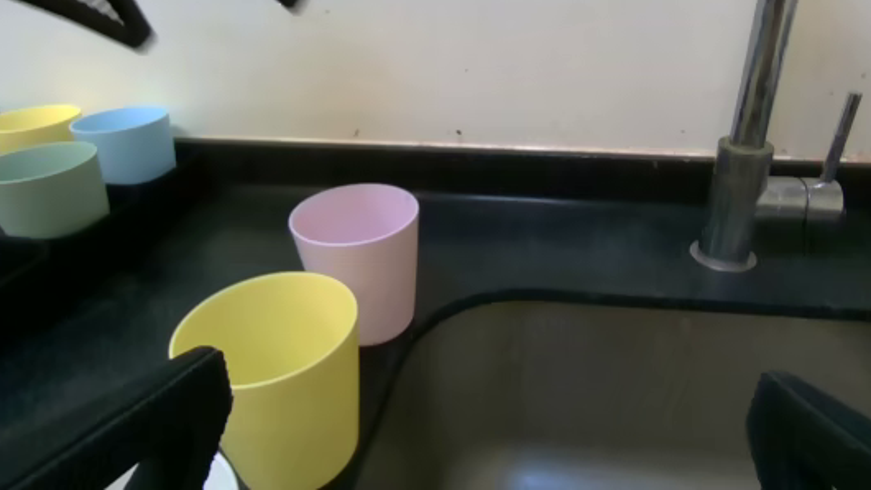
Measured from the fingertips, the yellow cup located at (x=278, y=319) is 198 mm away.
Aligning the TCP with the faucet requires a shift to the right.
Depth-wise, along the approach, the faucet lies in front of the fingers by 262 mm.
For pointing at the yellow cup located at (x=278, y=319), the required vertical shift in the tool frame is down.
